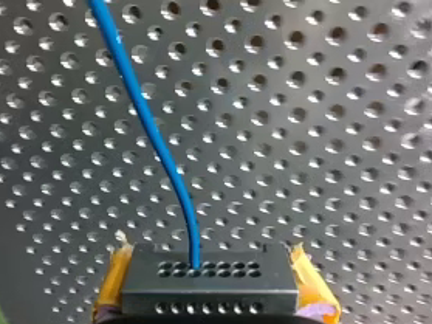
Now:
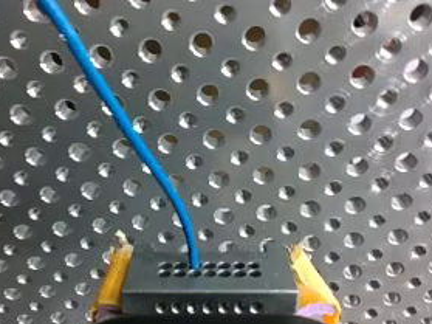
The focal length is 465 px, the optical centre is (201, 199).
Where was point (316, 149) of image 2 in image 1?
[380, 126]
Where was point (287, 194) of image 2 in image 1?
[352, 162]
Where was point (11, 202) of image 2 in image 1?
[131, 160]
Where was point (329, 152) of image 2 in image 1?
[390, 129]
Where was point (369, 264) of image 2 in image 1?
[414, 222]
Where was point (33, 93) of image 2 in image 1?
[163, 75]
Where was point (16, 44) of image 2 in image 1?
[156, 37]
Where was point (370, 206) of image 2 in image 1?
[420, 174]
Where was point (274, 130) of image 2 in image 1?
[348, 110]
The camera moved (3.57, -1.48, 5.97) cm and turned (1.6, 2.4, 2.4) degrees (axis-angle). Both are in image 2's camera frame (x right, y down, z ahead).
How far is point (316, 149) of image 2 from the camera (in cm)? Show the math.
In image 1: (380, 126)
Lens distortion: small
Corrected for the turn = (380, 126) rotated by (-1.6, -2.4, -2.4) degrees = (354, 133)
Shift in x = 354 - 316 = 38 px
Pixels from centre = 354 - 201 = 153 px
Depth = (focal length * move right - pixels from centre * move ahead) / shift = (465 * 3.57 - 153 * 5.97) / 38 = (1660.05 - 913.41) / 38 = 746.64 / 38 = 19.6 cm
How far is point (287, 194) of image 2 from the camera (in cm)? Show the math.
In image 1: (352, 162)
Lens distortion: small
Corrected for the turn = (352, 162) rotated by (-1.6, -2.4, -2.4) degrees = (329, 170)
Shift in x = 329 - 287 = 42 px
Pixels from centre = 329 - 201 = 128 px
Depth = (focal length * move right - pixels from centre * move ahead) / shift = (465 * 3.57 - 128 * 5.97) / 42 = (1660.05 - 764.16) / 42 = 895.89 / 42 = 21.3 cm
